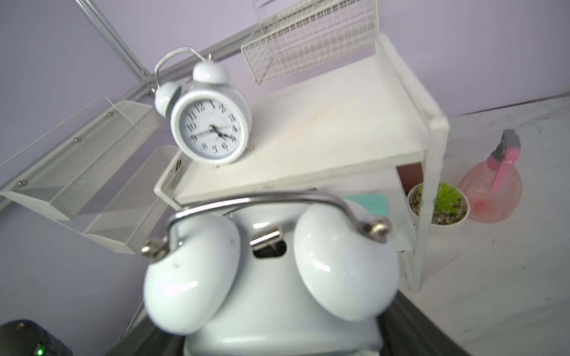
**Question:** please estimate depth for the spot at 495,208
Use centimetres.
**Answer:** roughly 35.9 cm

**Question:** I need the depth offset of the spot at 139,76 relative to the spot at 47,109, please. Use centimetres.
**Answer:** roughly 20.4 cm

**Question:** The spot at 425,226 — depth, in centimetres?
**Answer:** roughly 21.7 cm

